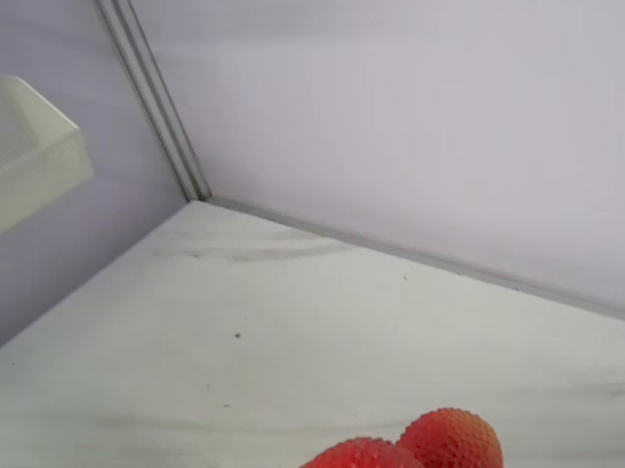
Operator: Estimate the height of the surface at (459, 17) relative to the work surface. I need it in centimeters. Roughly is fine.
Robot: 21 centimeters
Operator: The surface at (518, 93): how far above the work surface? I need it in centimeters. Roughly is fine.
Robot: 15 centimeters
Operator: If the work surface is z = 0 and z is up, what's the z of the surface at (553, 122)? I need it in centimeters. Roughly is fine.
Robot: 13 centimeters
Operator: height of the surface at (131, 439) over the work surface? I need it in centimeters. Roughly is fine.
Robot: 0 centimeters
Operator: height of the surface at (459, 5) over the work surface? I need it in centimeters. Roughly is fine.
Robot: 21 centimeters
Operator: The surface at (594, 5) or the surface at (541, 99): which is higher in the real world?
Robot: The surface at (594, 5)
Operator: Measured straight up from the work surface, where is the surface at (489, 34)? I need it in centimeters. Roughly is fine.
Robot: 19 centimeters
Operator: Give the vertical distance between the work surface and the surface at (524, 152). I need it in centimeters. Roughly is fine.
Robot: 11 centimeters
